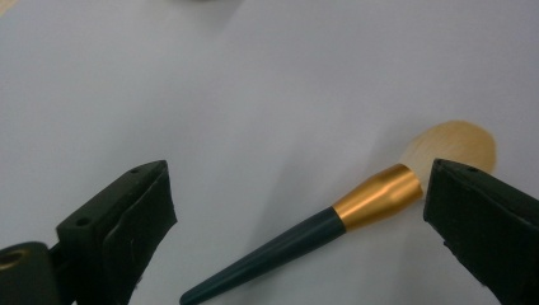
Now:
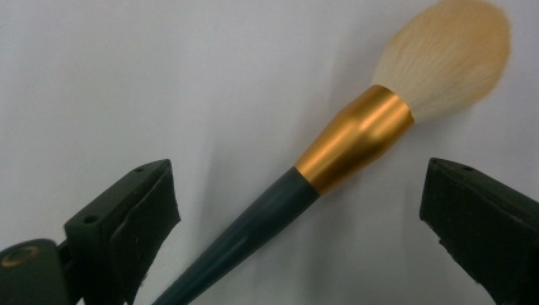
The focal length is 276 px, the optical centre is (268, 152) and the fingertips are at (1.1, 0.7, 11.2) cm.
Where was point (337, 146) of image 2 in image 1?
[365, 197]
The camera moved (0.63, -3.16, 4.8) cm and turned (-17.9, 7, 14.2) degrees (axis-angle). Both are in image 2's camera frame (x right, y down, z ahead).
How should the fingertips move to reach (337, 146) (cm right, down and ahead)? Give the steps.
Match in image 1: (365, 197)
Lens distortion: small
With the camera's turn undone = (365, 197) rotated by (17.9, -7, -14.2) degrees = (327, 90)
Parallax in y = 90 − 146 = -56 px
Pixels from centre = 90 − 152 = -62 px
Depth = (focal length × move down − pixels from centre × move ahead) / parallax = (276 × (-3.16) − (-62) × 4.8) / (-56) = (-872.16 − (-297.6)) / (-56) = -574.56 / (-56) = 10.3 cm
Right of the camera = (x − centre x) × depth / focal length = (337 − 268) × 10.3 / 276 = 2.6 cm
Down from the camera = (y − centre y) × depth / focal length = (146 − 152) × 10.3 / 276 = -0.2 cm
Offset = (right, down, depth) − fingertips = (2.6, -0.2, 10.3) − (1.1, 0.7, 11.2) = (1.5, -0.9, -0.9) cm
Between the fingers? maybe
